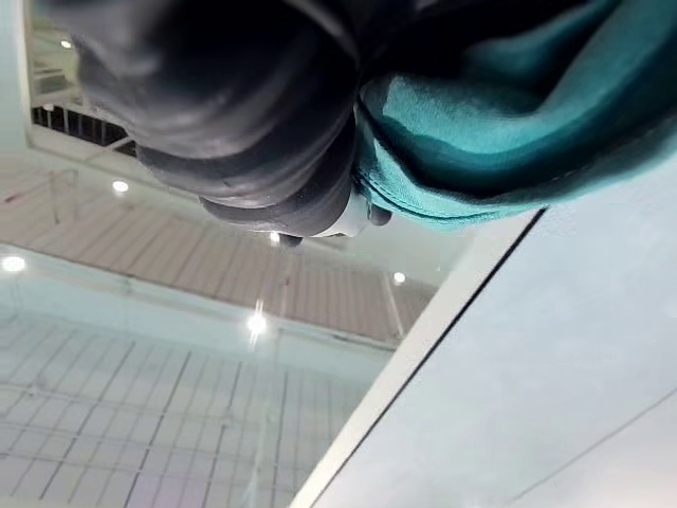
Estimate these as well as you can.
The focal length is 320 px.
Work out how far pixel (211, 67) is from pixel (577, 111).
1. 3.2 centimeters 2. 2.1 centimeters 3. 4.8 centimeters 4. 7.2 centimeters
4
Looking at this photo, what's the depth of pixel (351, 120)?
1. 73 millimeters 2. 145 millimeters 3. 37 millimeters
1
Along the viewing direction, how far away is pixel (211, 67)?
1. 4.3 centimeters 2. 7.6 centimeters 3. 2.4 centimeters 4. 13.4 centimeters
1
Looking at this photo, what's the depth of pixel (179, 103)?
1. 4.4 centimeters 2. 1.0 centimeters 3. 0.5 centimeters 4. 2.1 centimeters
1
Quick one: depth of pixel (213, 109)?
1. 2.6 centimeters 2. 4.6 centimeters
2
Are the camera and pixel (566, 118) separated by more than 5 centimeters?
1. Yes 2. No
1
